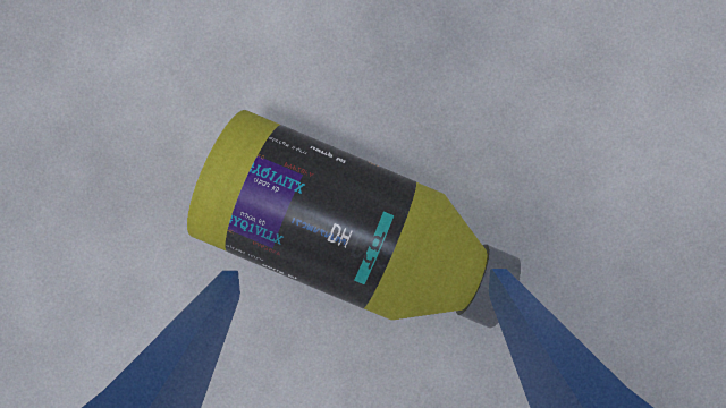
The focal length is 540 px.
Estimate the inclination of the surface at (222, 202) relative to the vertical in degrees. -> 75
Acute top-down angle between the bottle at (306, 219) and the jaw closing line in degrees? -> 23
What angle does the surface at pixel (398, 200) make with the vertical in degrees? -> 49
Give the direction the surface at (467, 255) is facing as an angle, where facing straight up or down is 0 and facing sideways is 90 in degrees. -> 41
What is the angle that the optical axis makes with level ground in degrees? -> 89
